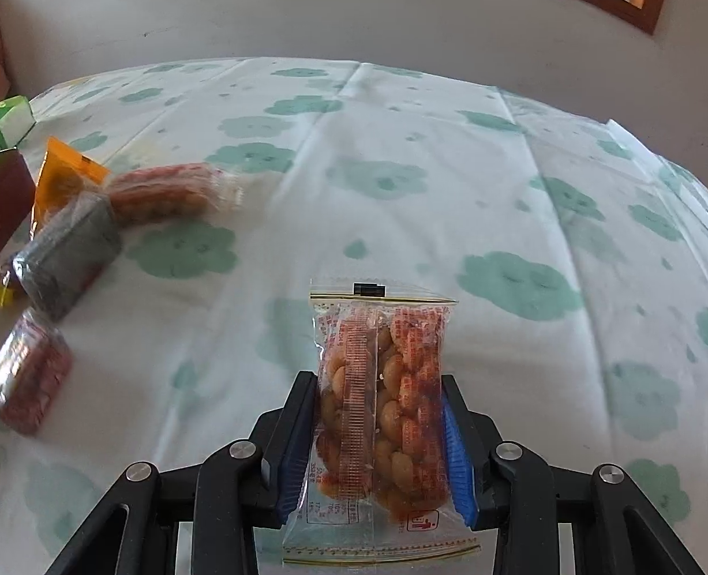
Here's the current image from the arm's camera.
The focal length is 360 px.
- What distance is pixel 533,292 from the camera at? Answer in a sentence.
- Seen from the camera, pixel 533,292 lies at a depth of 16.6 centimeters.
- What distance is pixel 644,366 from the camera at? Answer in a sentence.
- Seen from the camera, pixel 644,366 lies at a depth of 13.9 centimeters.
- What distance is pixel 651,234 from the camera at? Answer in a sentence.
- Seen from the camera, pixel 651,234 lies at a depth of 21.6 centimeters.
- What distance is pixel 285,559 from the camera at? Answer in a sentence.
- Seen from the camera, pixel 285,559 lies at a depth of 8.9 centimeters.
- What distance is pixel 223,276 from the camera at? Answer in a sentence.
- Seen from the camera, pixel 223,276 lies at a depth of 16.2 centimeters.
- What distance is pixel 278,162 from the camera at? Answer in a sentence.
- Seen from the camera, pixel 278,162 lies at a depth of 22.7 centimeters.
